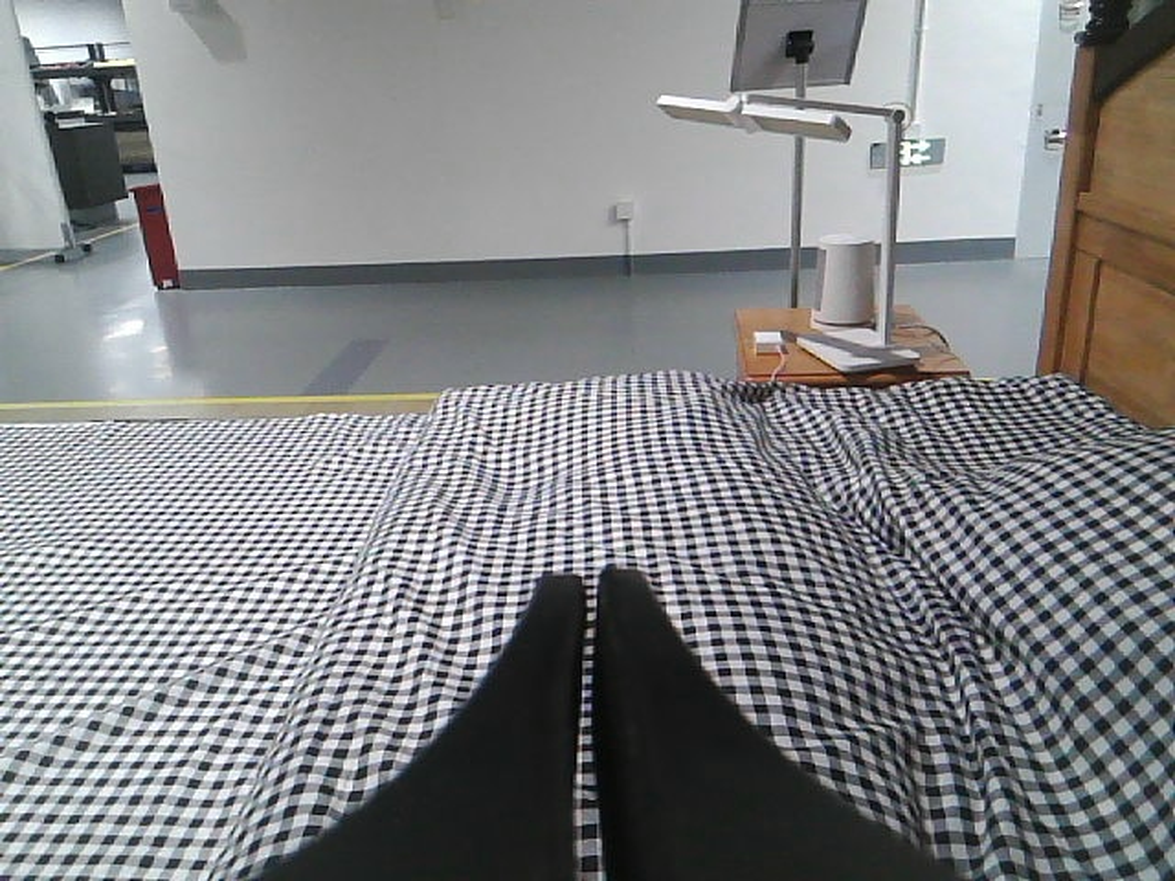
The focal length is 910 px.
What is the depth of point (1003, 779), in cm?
66.1
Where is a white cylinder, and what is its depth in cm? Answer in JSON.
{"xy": [845, 279], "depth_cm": 185.3}
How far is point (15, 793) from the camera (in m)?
0.77
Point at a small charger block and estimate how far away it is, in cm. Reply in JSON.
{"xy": [770, 338], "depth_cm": 180.6}
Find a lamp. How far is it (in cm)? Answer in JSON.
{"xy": [762, 114], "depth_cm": 140.6}
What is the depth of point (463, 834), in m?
0.06
